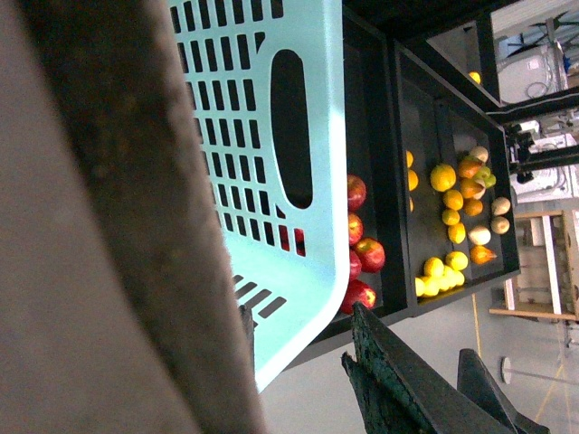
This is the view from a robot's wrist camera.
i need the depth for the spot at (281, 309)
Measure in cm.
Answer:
23.5 cm from the camera.
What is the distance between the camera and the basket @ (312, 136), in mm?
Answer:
Its depth is about 221 mm.
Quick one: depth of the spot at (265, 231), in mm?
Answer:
The camera is 282 mm from the spot at (265, 231).
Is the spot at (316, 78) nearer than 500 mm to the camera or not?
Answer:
yes
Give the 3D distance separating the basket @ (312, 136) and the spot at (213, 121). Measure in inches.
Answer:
~3.2 in
